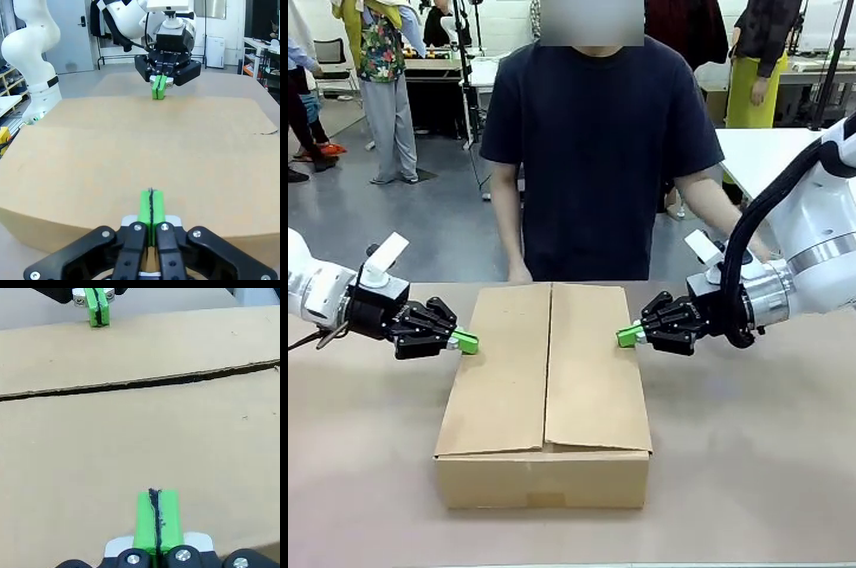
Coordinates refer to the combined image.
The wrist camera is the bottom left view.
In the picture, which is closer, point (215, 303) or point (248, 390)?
point (248, 390)

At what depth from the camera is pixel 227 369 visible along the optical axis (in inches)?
10.04

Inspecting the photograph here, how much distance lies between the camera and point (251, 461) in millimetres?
189

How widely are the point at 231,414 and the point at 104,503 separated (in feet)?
0.318

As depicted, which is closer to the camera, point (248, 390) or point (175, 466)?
point (175, 466)

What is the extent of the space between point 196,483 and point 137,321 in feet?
0.620

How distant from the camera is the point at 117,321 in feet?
1.058

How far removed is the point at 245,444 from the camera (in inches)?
7.85

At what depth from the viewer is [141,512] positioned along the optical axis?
13.3 cm

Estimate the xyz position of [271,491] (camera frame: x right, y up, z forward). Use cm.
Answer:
(6.6, -3.2, 17.5)

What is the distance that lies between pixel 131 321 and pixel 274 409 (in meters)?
0.160

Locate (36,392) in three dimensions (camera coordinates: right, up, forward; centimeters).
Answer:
(-7.0, 2.4, 24.2)

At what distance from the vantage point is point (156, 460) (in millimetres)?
192

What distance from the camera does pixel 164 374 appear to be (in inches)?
9.84

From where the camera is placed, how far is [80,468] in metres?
0.190

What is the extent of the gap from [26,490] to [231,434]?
0.116m

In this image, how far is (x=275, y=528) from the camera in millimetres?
158

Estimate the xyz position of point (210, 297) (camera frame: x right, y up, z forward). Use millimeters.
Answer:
(128, 234, 626)

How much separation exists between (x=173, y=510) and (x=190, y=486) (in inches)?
1.94

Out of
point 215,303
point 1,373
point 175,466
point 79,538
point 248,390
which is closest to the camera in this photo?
point 79,538

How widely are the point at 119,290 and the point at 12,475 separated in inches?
9.09

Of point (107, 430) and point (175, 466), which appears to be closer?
point (175, 466)

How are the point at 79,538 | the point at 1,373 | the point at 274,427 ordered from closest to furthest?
the point at 79,538, the point at 274,427, the point at 1,373
